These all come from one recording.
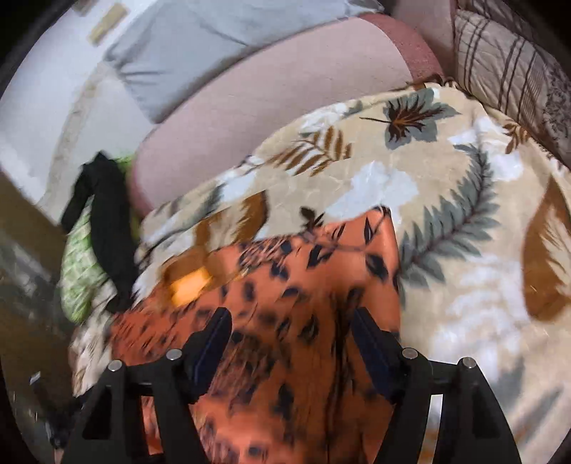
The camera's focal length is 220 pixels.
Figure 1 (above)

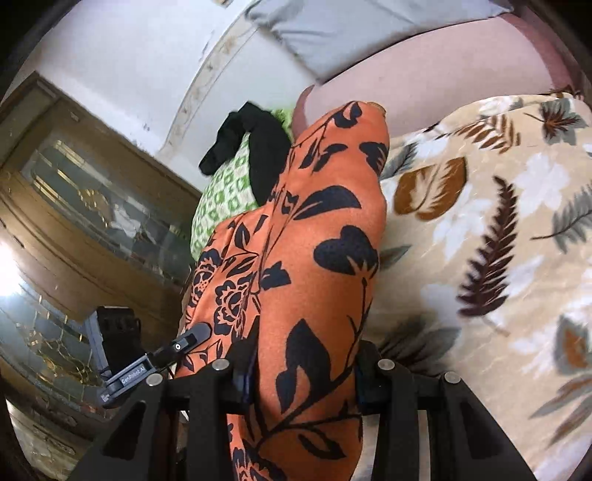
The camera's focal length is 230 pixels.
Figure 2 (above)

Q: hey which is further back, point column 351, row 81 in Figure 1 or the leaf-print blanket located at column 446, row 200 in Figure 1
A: point column 351, row 81 in Figure 1
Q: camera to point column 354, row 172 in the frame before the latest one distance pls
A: 25.2 cm
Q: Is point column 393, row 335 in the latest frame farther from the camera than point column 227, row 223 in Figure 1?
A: no
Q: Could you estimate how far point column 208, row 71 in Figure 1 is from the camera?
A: 34.0 cm
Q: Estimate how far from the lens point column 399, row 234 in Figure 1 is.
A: 18.6 cm
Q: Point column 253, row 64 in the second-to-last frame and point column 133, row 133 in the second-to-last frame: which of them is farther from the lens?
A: point column 133, row 133 in the second-to-last frame
